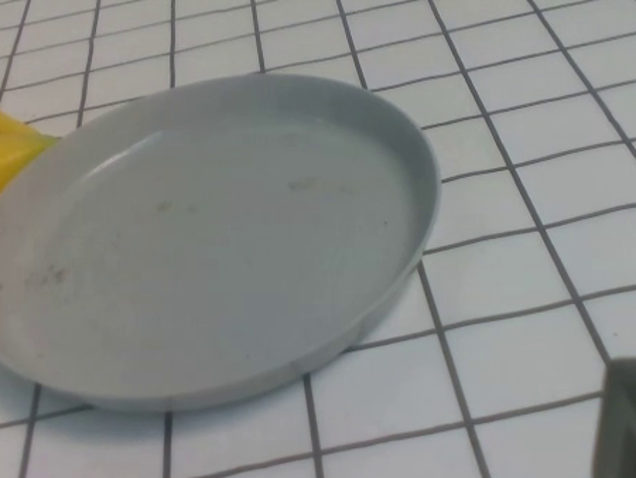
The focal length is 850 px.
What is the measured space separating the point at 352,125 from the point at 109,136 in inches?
4.55

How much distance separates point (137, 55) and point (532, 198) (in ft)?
0.86

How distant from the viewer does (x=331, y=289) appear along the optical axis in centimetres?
32.0

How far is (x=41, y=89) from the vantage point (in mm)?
490

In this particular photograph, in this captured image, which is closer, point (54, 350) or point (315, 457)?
point (315, 457)

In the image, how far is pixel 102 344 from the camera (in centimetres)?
32.2

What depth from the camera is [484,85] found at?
41.2 centimetres

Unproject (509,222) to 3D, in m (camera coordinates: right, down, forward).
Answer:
(0.075, -0.006, 0.335)

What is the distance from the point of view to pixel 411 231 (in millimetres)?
332

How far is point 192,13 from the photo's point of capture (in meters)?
0.53

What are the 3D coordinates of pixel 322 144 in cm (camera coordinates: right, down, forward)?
(0.2, -4.3, 39.1)

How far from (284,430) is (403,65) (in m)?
0.23

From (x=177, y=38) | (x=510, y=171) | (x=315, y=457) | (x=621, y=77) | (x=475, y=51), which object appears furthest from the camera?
(x=177, y=38)

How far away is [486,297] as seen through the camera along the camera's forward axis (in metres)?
0.31

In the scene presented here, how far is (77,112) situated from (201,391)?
0.24 metres

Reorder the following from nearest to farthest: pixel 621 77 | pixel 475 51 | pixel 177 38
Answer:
pixel 621 77, pixel 475 51, pixel 177 38

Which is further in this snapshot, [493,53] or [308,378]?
[493,53]

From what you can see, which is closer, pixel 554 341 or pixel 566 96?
pixel 554 341

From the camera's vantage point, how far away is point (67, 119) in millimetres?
460

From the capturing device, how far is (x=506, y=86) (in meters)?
0.41

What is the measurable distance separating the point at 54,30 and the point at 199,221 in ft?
0.80

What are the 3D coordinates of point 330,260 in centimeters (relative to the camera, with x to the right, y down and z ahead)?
(0.5, 0.9, 33.2)

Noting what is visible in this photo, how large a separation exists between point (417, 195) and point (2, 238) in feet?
0.57
